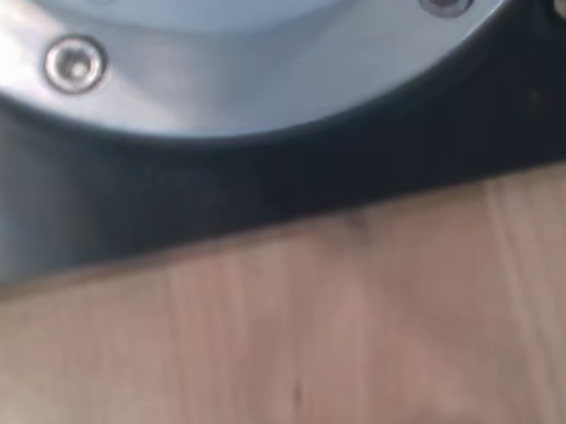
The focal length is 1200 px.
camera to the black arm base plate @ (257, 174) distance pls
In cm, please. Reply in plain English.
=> 16.9 cm, roughly.
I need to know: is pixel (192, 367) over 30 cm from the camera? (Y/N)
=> N
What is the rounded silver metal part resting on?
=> The rounded silver metal part is on a flat black plate.
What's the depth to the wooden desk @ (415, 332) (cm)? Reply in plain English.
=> Roughly 18.4 cm from the viewpoint.
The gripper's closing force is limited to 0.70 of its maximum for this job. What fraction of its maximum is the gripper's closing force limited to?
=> 0.70 of maximum
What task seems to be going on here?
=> No clear task is visible
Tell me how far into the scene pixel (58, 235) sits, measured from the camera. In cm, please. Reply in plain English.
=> 18.3 cm.
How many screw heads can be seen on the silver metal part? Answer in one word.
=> Two
